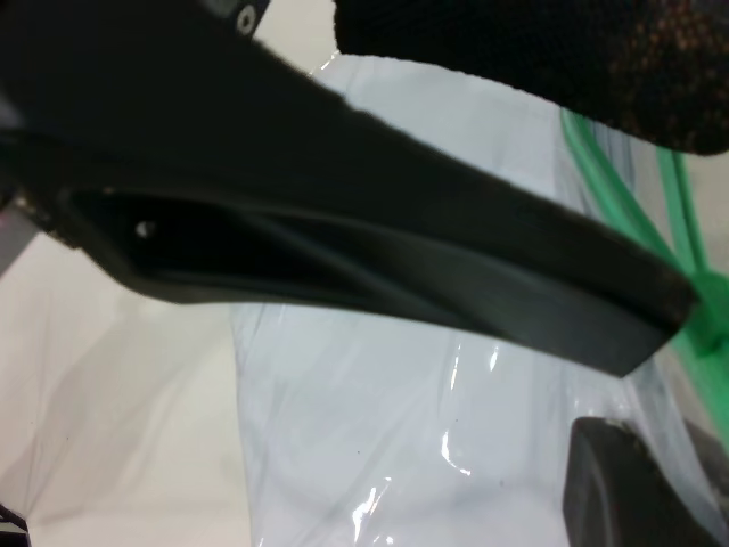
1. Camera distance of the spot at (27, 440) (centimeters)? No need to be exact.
47 cm.
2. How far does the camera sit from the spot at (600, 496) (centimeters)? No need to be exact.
About 10 cm from the camera.
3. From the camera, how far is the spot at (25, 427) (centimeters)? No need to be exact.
About 48 cm.
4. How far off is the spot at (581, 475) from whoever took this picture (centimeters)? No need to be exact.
About 11 cm.
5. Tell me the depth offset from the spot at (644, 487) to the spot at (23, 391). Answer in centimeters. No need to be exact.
41 cm, approximately.
